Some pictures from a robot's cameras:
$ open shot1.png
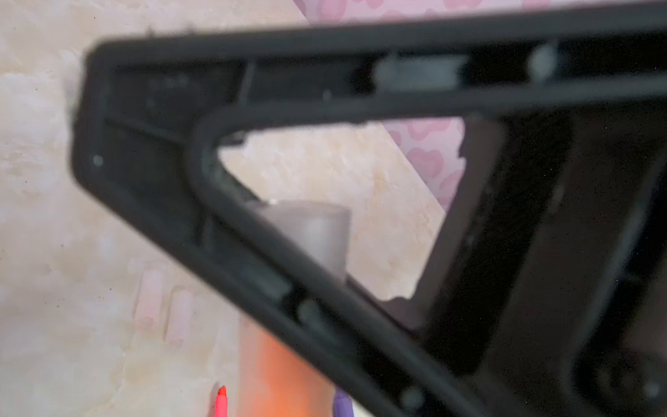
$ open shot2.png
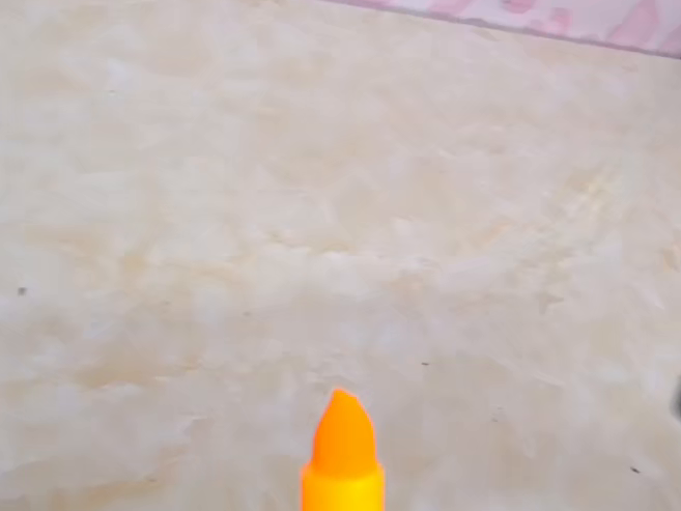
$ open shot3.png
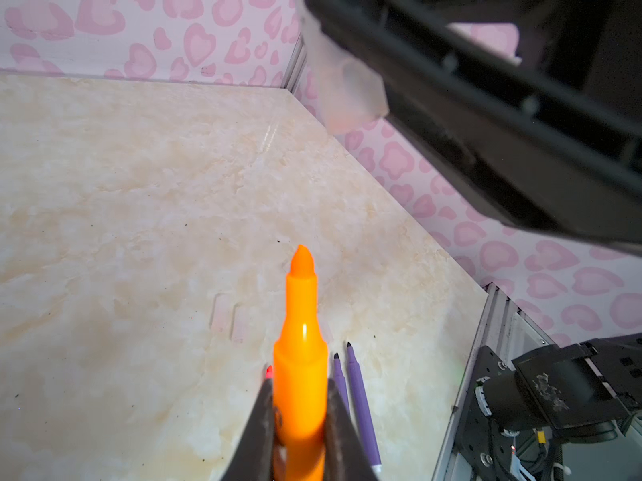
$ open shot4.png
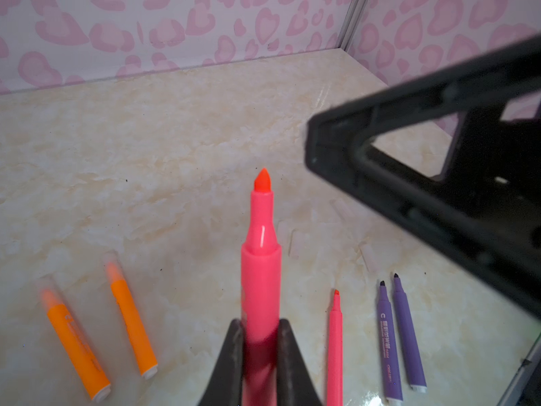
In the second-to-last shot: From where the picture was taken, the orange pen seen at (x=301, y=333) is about 0.07 m away.
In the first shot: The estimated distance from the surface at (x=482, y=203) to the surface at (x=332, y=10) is 0.78 m.
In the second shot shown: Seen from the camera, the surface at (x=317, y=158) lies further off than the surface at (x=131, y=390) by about 0.15 m.
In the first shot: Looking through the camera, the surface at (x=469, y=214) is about 0.08 m away.
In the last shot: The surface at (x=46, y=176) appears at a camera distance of 0.30 m.
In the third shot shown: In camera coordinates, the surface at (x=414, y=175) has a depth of 0.69 m.
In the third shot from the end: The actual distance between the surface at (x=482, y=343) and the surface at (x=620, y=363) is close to 0.10 m.
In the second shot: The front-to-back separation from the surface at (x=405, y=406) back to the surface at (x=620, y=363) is 0.08 m.
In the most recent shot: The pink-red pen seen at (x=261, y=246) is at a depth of 0.07 m.
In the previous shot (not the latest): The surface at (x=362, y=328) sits 0.39 m from the camera.
